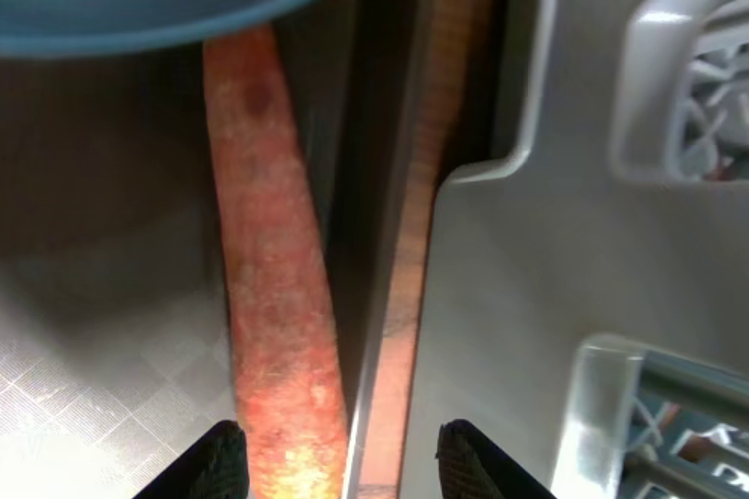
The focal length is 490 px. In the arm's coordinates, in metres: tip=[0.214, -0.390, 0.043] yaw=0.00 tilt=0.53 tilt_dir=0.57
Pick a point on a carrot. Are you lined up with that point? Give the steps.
Carrot: at (277, 288)
Spot straight below the gripper: (291, 400)
Error right in the image ≈ -0.001 m
Error up in the image ≈ 0.026 m
Image right, in the arm's axes = (cos(yaw), sin(yaw)) = (cos(0.00), sin(0.00)) = (1.000, 0.000)
Image up, in the arm's axes = (-sin(yaw), cos(yaw)) = (0.000, 1.000)
Move = error right · image right + error up · image up = -0.001 · (1.000, 0.000) + 0.026 · (0.000, 1.000) = (-0.001, 0.026) m
Goal = tip + move = (0.214, -0.390) + (-0.001, 0.026) = (0.213, -0.364) m
Distance to move = √((-0.001)² + 0.026²) = 0.026 m
Lined up (within 0.02 m)? 0.026 ≥ 0.02, so no
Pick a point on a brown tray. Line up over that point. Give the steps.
Brown tray: at (2, 348)
Spot straight below the gripper: (291, 400)
Error right in the image ≈ -0.059 m
Error up in the image ≈ 0.013 m
Image right, in the arm's axes = (cos(yaw), sin(yaw)) = (cos(0.00), sin(0.00)) = (1.000, 0.000)
Image up, in the arm's axes = (-sin(yaw), cos(yaw)) = (0.000, 1.000)
Move = error right · image right + error up · image up = -0.059 · (1.000, 0.000) + 0.013 · (0.000, 1.000) = (-0.059, 0.013) m
Goal = tip + move = (0.214, -0.390) + (-0.059, 0.013) = (0.155, -0.377) m
Distance to move = √((-0.059)² + 0.013²) = 0.060 m
Lined up before moving (within 0.02 m)? 0.060 ≥ 0.02, so no
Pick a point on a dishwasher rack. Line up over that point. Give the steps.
Dishwasher rack: at (562, 227)
Spot straight below the gripper: (291, 400)
Error right in the image ≈ 0.061 m
Error up in the image ≈ 0.040 m
Image right, in the arm's axes = (cos(yaw), sin(yaw)) = (cos(0.00), sin(0.00)) = (1.000, 0.000)
Image up, in the arm's axes = (-sin(yaw), cos(yaw)) = (0.000, 1.000)
Move = error right · image right + error up · image up = 0.061 · (1.000, 0.000) + 0.040 · (0.000, 1.000) = (0.061, 0.040) m
Goal = tip + move = (0.214, -0.390) + (0.061, 0.040) = (0.275, -0.350) m
Distance to move = √(0.061² + 0.040²) = 0.073 m
Lined up before moving (within 0.02 m)? 0.073 ≥ 0.02, so no
